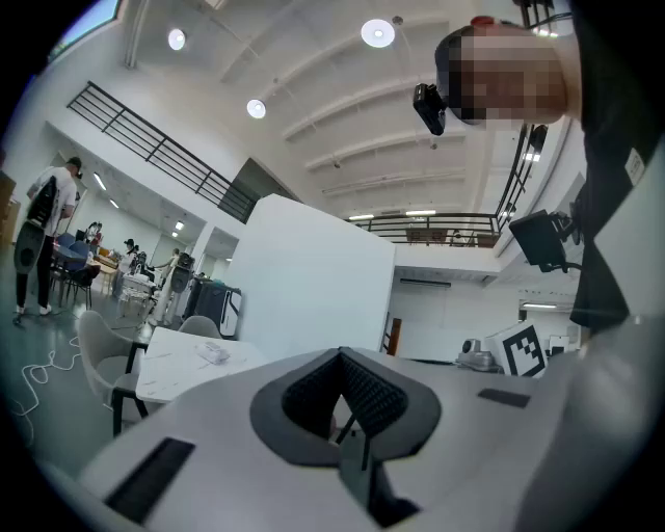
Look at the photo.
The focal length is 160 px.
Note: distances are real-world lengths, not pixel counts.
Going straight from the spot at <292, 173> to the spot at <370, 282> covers 5.45 m.
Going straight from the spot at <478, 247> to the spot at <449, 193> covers 3.99 m.
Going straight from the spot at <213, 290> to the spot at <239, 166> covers 3.85 m.
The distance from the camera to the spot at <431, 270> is 3.08 m.
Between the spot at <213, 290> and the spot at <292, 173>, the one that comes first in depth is the spot at <213, 290>.
